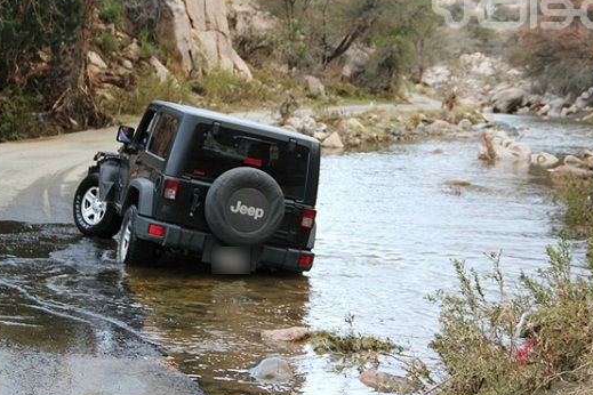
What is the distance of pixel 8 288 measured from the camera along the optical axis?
910 centimetres

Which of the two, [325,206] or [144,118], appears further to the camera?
[325,206]

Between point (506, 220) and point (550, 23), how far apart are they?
49770mm

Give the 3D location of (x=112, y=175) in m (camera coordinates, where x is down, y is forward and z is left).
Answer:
(-0.27, 11.88, 2.22)

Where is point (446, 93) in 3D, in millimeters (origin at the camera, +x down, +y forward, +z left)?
(-5548, 51900, -7943)

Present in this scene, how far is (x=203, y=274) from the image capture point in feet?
35.1

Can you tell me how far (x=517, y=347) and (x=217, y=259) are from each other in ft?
16.2

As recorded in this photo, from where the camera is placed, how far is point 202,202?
1000cm

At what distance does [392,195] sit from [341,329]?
11.9 m

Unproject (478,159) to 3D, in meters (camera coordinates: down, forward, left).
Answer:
(-1.21, 30.85, -5.73)

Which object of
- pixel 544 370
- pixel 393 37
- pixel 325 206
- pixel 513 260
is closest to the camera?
pixel 544 370

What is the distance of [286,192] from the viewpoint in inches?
405

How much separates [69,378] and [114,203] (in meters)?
5.66

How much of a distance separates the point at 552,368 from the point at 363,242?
902 centimetres

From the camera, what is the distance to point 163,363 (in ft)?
23.3

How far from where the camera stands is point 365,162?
1073 inches

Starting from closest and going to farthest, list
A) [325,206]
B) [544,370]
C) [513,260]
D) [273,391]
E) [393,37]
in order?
1. [544,370]
2. [273,391]
3. [513,260]
4. [325,206]
5. [393,37]

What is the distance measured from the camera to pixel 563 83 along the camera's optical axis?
210ft

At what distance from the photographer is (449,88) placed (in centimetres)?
5555

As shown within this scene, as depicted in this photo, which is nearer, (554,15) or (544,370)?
(544,370)

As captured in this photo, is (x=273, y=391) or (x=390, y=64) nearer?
(x=273, y=391)

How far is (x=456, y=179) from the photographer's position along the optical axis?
2403 cm

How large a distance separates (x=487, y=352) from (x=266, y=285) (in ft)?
16.4
